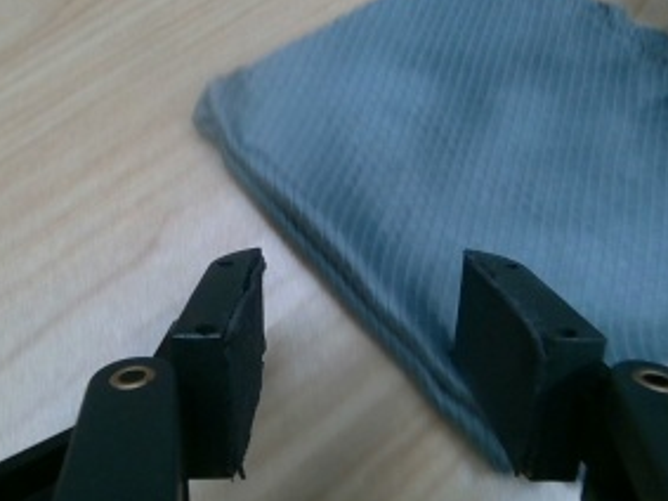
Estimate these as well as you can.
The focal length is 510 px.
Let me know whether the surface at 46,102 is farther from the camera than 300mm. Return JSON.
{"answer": false}
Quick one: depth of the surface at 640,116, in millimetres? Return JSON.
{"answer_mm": 147}
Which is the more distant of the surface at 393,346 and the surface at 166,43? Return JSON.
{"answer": "surface at 166,43"}
